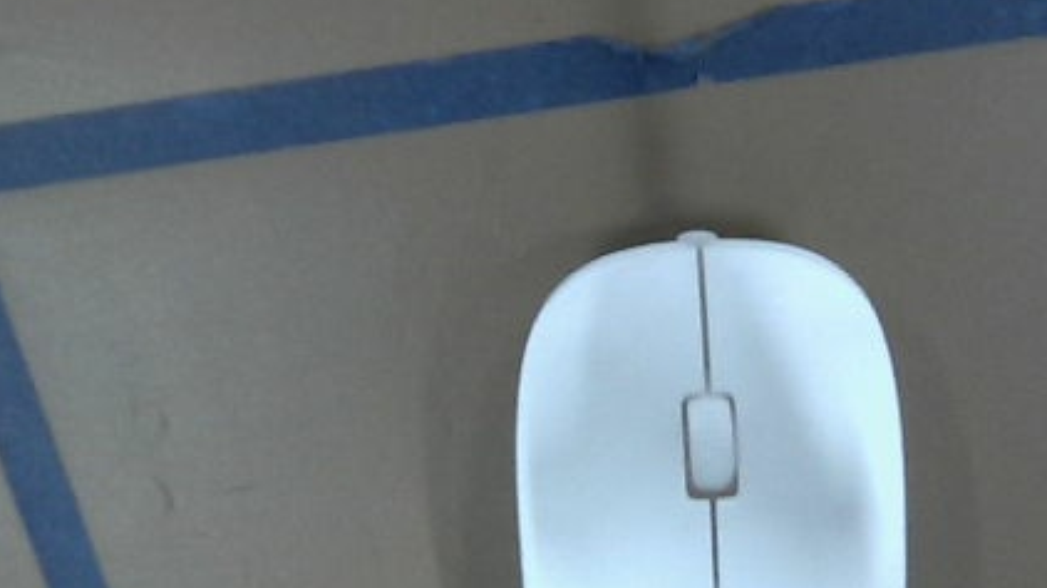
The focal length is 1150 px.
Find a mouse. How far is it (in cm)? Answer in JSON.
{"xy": [710, 457], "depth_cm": 17.4}
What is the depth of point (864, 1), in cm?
16.5
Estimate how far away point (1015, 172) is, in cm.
17.4
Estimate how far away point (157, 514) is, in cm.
19.3
